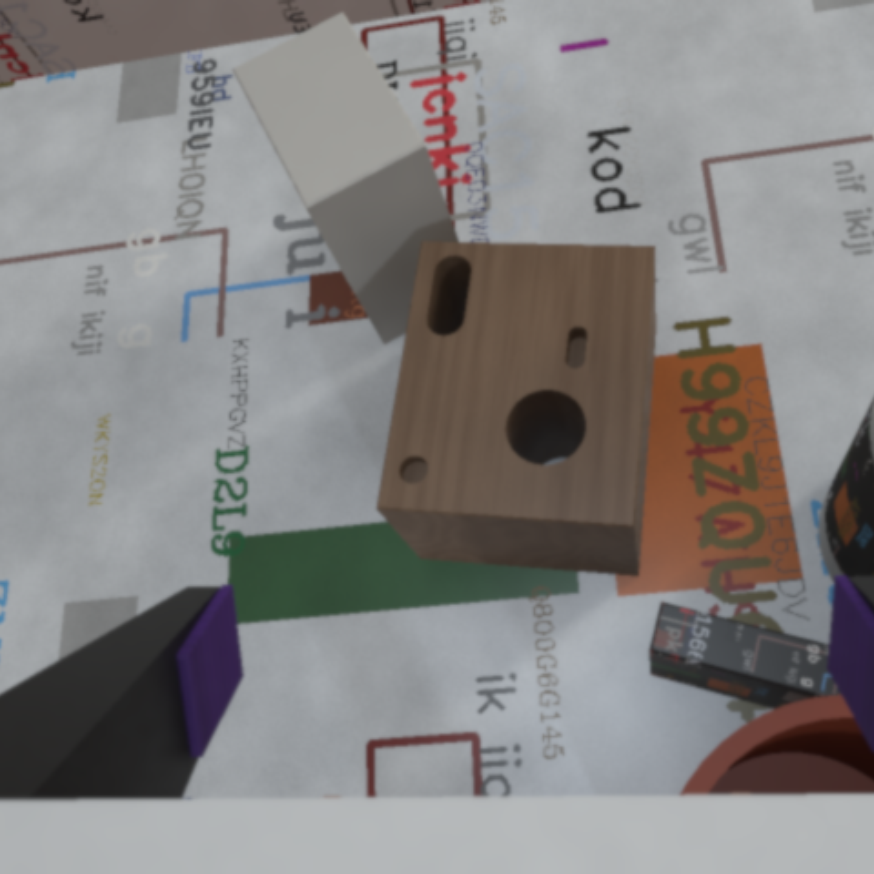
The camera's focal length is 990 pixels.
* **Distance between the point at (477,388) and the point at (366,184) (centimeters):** 7 centimeters
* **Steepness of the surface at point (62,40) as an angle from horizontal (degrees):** 90 deg
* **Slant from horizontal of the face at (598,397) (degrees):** 0 deg
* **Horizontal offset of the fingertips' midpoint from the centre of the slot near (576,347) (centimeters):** 10 centimeters
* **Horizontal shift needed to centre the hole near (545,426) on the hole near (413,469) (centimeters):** 4 centimeters
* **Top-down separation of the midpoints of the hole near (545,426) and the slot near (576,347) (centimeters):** 3 centimeters
